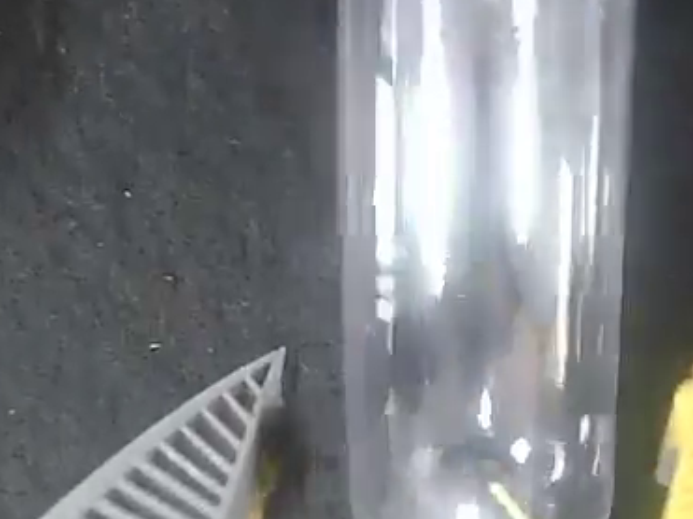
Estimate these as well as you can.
Checking the spot at pixel column 213, row 475 against the spot at pixel column 324, row 86, the one with less depth is the spot at pixel column 213, row 475.
By my estimate, the spot at pixel column 202, row 157 is 16.7 cm from the camera.
The z-distance from the camera to the spot at pixel column 258, row 75 is 16.3 cm.
The distance between the lens and the spot at pixel column 27, row 120 is 17.4 cm.
From the lens, the spot at pixel column 292, row 114 is about 16.2 cm away.
The depth of the spot at pixel column 197, row 150 is 16.7 cm.
